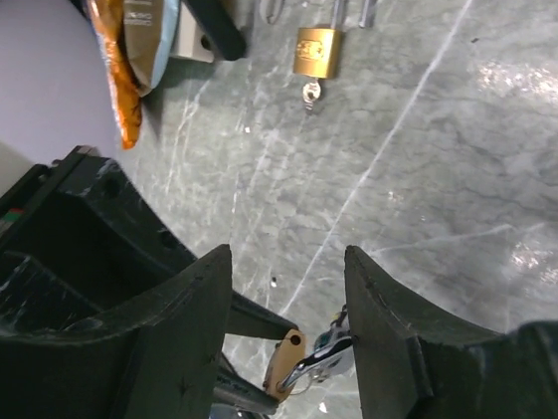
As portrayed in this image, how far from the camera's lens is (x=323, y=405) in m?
0.304

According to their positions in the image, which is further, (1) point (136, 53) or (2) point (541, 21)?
(1) point (136, 53)

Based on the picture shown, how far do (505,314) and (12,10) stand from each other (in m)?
0.829

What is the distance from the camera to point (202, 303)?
0.106 metres

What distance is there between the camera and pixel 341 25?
0.831 feet

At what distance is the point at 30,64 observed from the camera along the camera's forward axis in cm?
70.6

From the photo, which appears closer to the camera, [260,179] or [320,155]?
[320,155]

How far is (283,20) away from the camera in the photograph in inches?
12.03

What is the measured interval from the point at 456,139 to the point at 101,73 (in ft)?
2.478

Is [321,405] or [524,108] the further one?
[321,405]

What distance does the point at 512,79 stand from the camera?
16.8 centimetres

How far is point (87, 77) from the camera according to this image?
2.489 feet

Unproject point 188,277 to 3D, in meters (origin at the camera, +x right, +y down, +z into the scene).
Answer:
(-0.025, 0.019, 0.111)

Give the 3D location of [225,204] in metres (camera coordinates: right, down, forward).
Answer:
(-0.056, -0.005, 0.415)

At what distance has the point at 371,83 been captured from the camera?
9.33 inches

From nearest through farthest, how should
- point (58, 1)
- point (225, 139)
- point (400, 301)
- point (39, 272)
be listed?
1. point (400, 301)
2. point (39, 272)
3. point (225, 139)
4. point (58, 1)

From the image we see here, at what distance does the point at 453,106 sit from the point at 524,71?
0.036 metres

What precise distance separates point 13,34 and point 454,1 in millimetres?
753

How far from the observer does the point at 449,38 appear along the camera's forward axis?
19.2 cm

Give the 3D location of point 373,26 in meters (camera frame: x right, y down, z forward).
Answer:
(0.057, -0.111, 0.232)

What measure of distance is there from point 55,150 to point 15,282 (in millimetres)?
759

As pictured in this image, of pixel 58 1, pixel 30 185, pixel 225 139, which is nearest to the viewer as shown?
pixel 30 185

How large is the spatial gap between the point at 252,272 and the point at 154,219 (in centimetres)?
22.4
